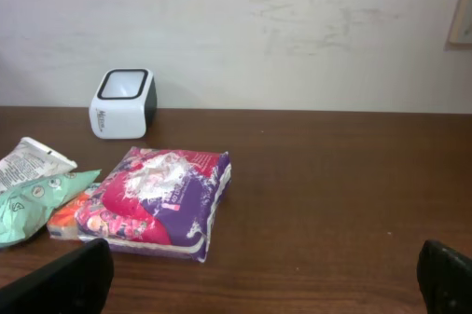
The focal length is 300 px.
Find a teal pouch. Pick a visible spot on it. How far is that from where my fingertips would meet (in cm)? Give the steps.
Where the fingertips would meet: at (260, 256), depth ≈ 9.5 cm
Teal pouch: at (18, 212), depth ≈ 28.1 cm
Ahead = object depth - fingertip depth = 28.1 - 9.5 = 18.6 cm
Right of the fingertips ≈ -22.8 cm
Down from the fingertips ≈ 2.9 cm
Distance = sqrt(ahead^2 + right^2 + down^2) = sqrt(18.6^2 + (-22.8)^2 + 2.9^2) = 29.6 cm
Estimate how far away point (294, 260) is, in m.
0.300
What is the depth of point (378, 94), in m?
0.610
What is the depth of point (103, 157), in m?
0.463
